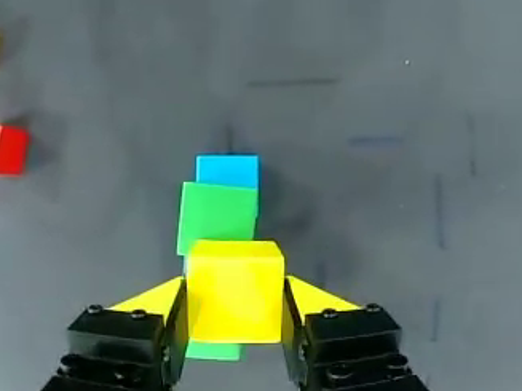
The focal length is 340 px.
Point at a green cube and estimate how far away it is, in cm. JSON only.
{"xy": [216, 211], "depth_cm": 13.0}
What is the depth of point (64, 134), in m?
0.189
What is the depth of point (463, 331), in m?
0.182
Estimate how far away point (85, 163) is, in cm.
18.8
